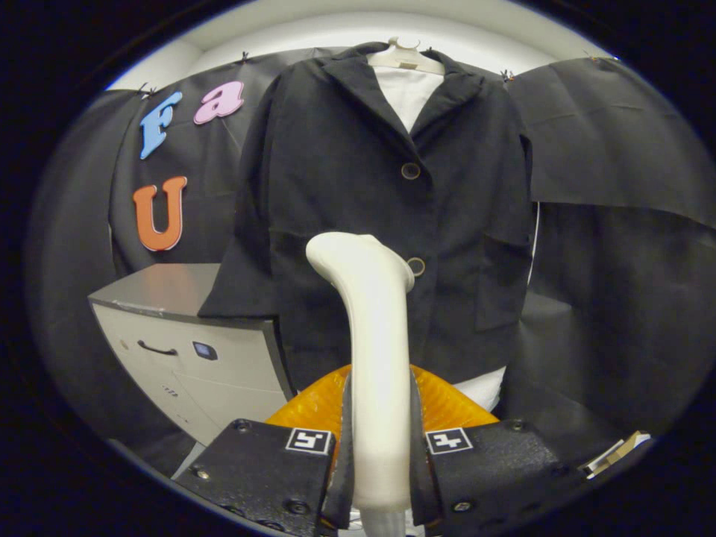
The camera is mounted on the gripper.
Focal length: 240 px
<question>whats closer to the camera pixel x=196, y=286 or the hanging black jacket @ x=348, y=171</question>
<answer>The hanging black jacket @ x=348, y=171.</answer>
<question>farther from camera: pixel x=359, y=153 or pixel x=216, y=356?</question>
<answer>Pixel x=216, y=356.</answer>
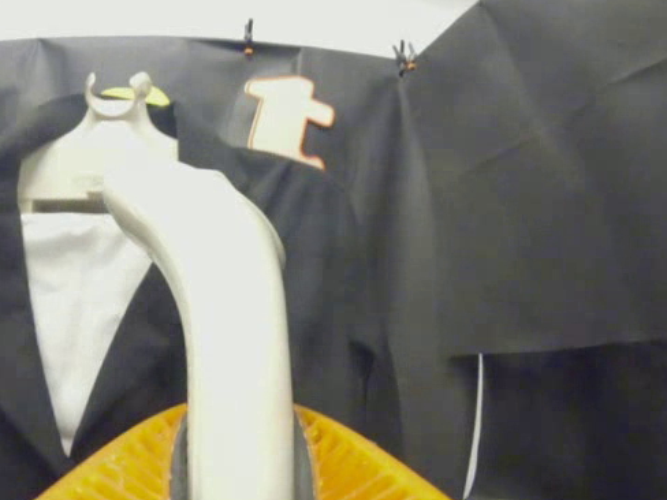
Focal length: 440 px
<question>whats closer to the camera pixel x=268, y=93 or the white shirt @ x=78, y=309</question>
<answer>The white shirt @ x=78, y=309.</answer>
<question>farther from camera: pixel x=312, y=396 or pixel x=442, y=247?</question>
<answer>Pixel x=442, y=247.</answer>
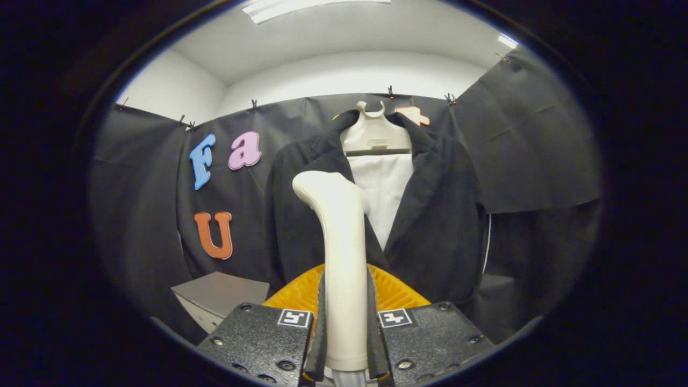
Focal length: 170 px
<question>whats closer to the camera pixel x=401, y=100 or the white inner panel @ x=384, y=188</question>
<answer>The white inner panel @ x=384, y=188.</answer>
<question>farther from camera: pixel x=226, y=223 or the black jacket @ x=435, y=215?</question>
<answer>Pixel x=226, y=223.</answer>
